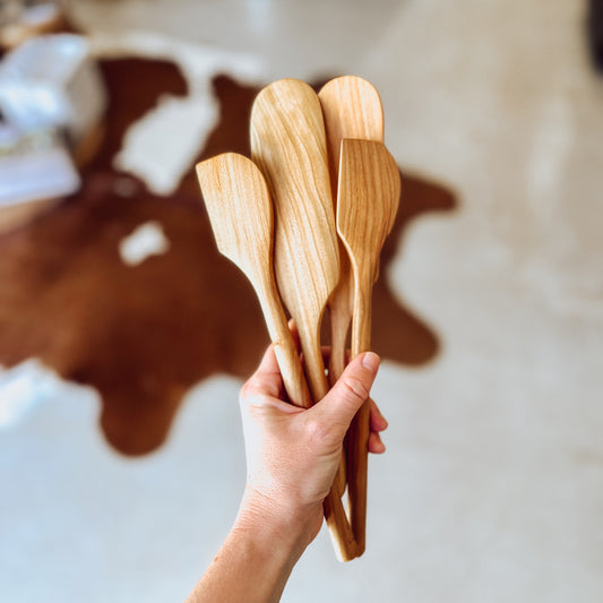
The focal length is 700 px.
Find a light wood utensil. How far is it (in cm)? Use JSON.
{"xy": [302, 232], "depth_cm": 44.9}
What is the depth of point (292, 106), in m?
0.456
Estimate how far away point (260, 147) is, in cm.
45.7
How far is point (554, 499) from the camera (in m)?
0.664
